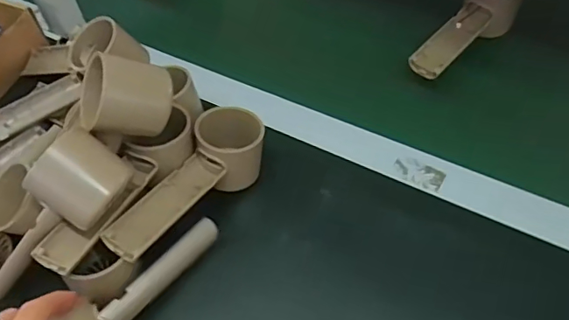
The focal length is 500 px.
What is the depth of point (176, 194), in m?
0.382
